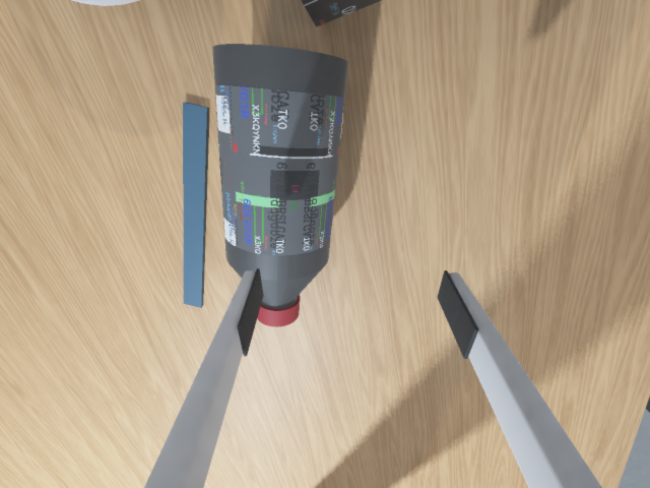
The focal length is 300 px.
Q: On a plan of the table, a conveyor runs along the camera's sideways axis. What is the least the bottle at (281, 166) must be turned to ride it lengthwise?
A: 85°
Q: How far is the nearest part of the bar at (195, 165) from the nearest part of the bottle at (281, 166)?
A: 2.8 centimeters
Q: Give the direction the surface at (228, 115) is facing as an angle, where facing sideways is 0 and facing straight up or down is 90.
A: 55°
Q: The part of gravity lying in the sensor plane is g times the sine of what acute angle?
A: 26°
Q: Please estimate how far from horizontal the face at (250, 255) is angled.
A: 14°
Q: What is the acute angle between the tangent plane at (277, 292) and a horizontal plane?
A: 34°
